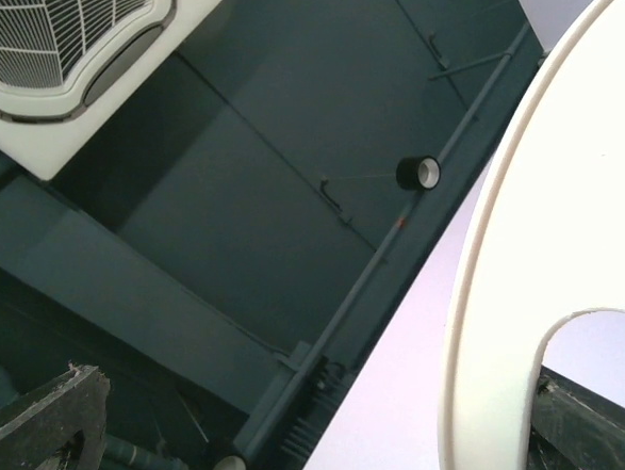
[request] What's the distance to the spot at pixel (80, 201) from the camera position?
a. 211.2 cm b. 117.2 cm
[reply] a.
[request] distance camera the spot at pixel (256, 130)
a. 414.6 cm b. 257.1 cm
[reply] b.
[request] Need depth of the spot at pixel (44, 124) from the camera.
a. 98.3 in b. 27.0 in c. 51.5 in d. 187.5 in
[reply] c.
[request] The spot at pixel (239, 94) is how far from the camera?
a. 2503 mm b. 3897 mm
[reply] a.
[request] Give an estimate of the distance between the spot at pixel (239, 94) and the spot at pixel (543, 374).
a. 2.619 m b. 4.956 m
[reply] a.
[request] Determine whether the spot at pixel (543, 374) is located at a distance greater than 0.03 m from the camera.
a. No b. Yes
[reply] b.
